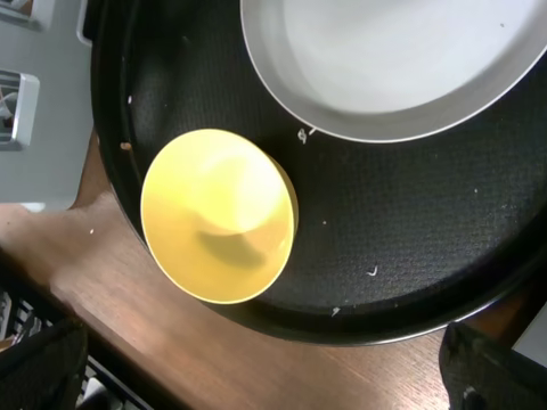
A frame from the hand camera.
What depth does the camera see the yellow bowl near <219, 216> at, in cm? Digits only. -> 30.1
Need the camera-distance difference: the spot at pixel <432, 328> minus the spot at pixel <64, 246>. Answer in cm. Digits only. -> -15.2
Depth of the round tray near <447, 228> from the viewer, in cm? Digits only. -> 24.2
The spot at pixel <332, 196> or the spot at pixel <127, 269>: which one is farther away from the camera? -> spot at pixel <127, 269>
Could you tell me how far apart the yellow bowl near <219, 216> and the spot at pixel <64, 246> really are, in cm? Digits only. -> 20.4
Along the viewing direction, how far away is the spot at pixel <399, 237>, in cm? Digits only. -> 25.5
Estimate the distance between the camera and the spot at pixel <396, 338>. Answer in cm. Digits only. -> 24.6
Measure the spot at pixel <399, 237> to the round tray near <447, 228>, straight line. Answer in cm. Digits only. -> 3.0
